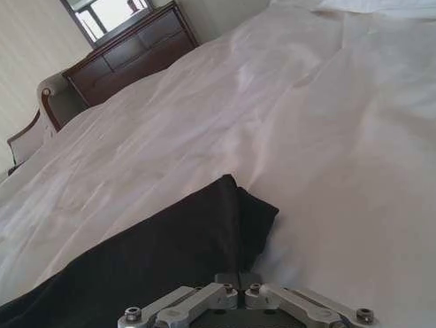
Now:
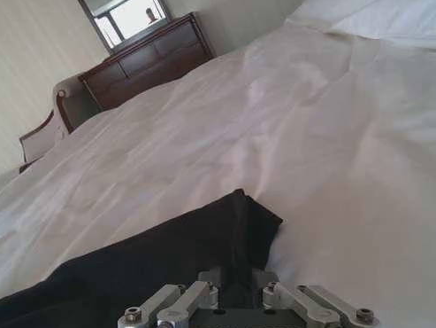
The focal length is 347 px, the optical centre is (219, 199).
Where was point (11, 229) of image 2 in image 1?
[0, 235]
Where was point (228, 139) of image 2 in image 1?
[219, 128]
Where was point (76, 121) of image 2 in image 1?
[63, 119]
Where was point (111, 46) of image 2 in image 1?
[94, 40]
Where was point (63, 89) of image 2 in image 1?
[47, 88]
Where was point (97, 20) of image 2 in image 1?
[78, 15]
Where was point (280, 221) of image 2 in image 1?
[276, 211]
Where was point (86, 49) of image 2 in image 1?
[68, 45]
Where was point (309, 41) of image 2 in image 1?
[297, 20]
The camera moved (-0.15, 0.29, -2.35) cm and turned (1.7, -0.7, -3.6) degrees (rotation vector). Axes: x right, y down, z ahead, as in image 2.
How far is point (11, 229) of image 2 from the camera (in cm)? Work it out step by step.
In image 1: (0, 235)
Lens distortion: small
Without the rotation = (0, 235) rotated by (-1.7, 0.7, 3.6) degrees = (3, 231)
Shift in x = 3 − 11 = -8 px, too small to triangulate
Estimated depth ≈ 73.7 cm
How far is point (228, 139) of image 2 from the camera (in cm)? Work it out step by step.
In image 1: (219, 128)
Lens distortion: small
Without the rotation = (219, 128) rotated by (-1.7, 0.7, 3.6) degrees = (227, 139)
Shift in x = 227 − 228 = -1 px, too small to triangulate
Estimated depth ≈ 57.3 cm
